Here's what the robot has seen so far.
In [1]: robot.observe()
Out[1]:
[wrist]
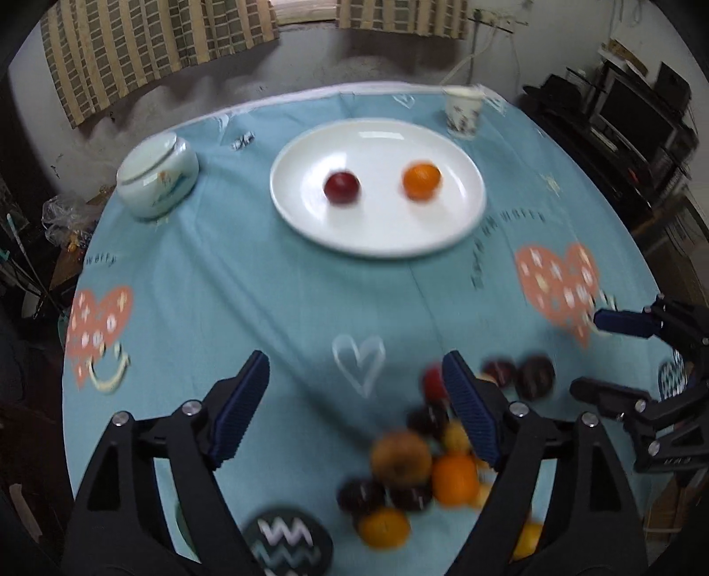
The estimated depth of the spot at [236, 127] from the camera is 40.8 centimeters.
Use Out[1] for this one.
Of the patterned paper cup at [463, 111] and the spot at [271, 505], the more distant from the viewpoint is the patterned paper cup at [463, 111].
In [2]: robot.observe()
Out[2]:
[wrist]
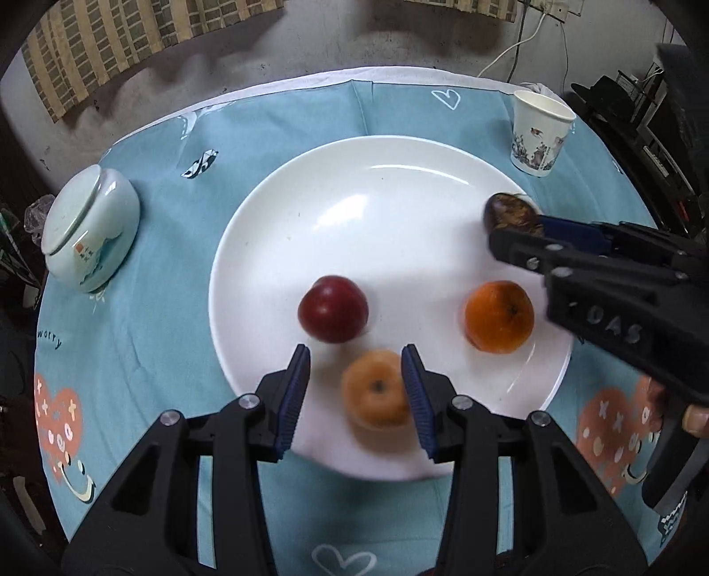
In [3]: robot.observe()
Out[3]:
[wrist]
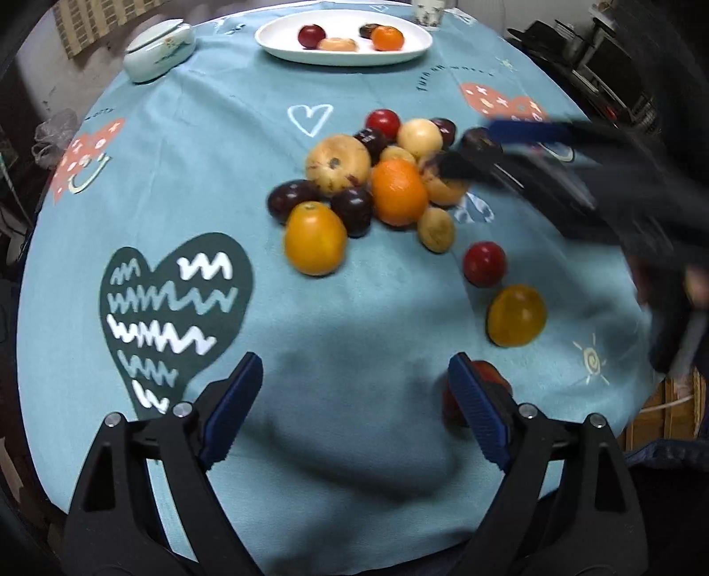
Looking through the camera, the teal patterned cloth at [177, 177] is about 18.7 centimeters away.
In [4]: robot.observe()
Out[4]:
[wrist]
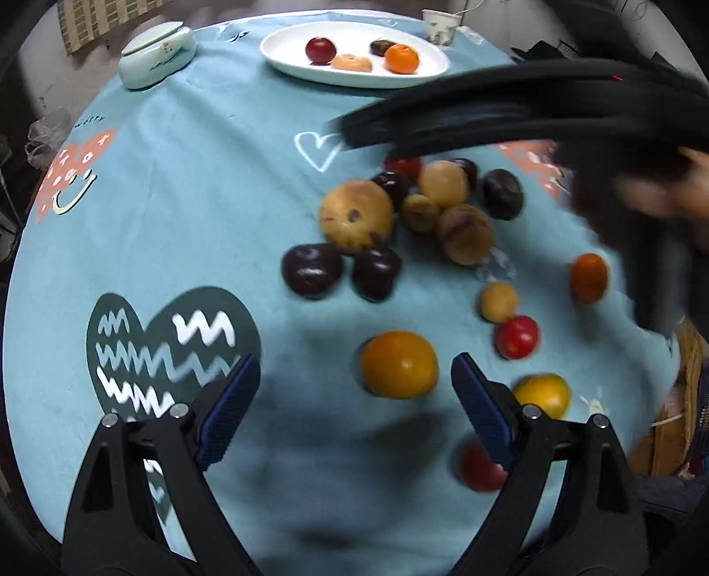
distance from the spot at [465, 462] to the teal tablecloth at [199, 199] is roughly 25.0 centimeters
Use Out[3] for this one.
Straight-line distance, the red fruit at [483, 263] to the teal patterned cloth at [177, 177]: 24.8 centimeters.
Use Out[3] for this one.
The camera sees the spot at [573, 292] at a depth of 18.0 centimeters.
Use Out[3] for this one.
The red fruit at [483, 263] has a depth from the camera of 15.7 centimeters.
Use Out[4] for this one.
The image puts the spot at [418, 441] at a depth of 13.4 centimeters.
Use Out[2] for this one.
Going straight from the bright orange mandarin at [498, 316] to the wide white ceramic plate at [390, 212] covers 11.5 centimeters.
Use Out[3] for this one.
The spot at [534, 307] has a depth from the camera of 13.7 centimeters.
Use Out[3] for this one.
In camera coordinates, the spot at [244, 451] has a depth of 12.7 centimeters.
